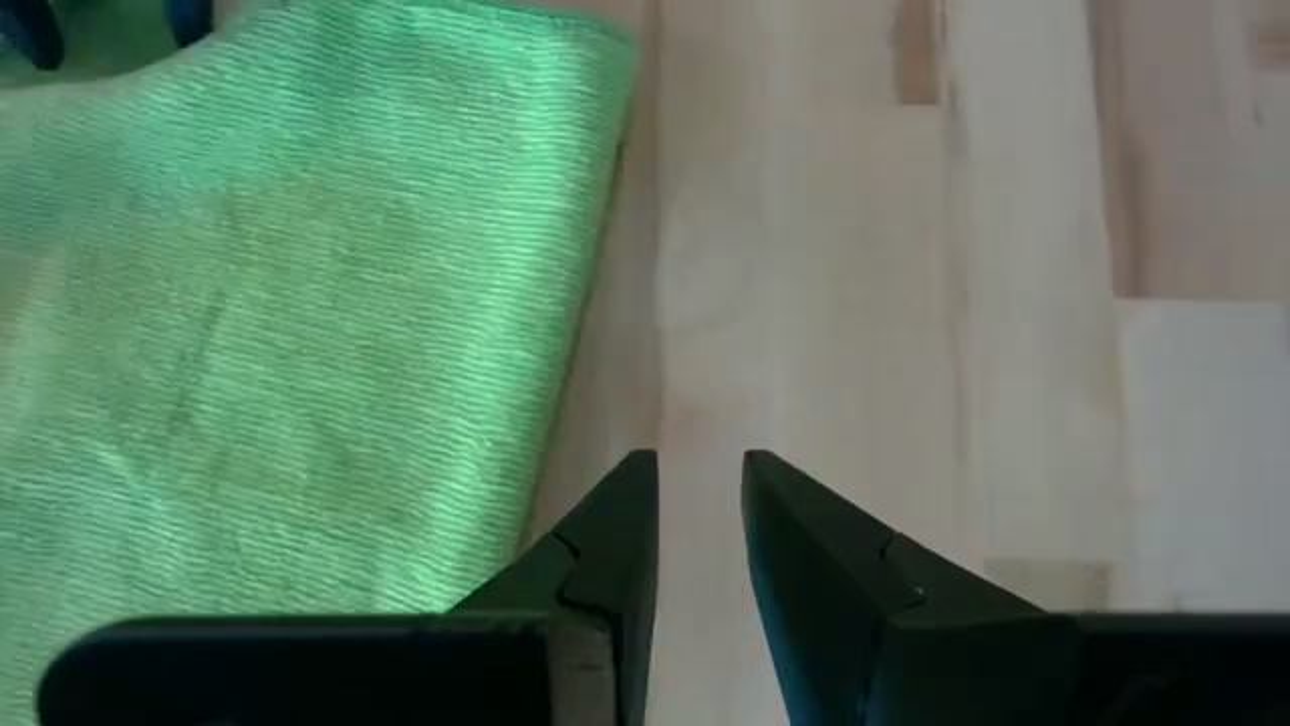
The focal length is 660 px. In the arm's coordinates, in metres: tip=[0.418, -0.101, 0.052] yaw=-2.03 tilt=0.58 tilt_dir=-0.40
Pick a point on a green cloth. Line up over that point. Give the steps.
Green cloth: pixel (303, 202)
Where the gripper would land: (700, 496)
Offset right in the image ≈ -0.112 m
Offset up in the image ≈ 0.084 m
Image right, in the arm's axes = (cos(yaw), sin(yaw)) = (cos(-2.03), sin(-2.03)) = (-0.443, -0.896)
Image up, in the arm's axes = (-sin(yaw), cos(yaw)) = (0.896, -0.443)
Move = offset right × image right + offset up × image up = -0.112 × (-0.443, -0.896) + 0.084 × (0.896, -0.443) = (0.125, 0.063) m
New position = tip + move = (0.418, -0.101) + (0.125, 0.063) = (0.543, -0.038) m
Distance to move = √(0.125² + 0.063²) = 0.140 m
Lined up before moving (within 0.02 m)? 0.140 ≥ 0.02, so no
